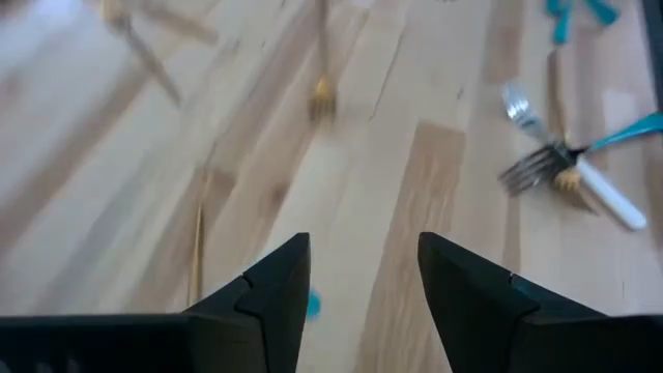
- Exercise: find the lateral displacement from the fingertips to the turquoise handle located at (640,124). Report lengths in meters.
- 0.290 m right
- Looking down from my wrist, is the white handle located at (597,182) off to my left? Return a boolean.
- false
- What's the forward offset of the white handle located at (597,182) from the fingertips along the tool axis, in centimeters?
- approximately 17.7 cm
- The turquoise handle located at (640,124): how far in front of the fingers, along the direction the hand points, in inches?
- approximately 9.2 in
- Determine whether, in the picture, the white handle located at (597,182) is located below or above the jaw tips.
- above
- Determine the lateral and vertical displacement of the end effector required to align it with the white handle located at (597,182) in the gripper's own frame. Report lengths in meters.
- 0.216 m right, 0.037 m down
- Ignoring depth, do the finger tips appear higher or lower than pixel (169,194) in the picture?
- lower
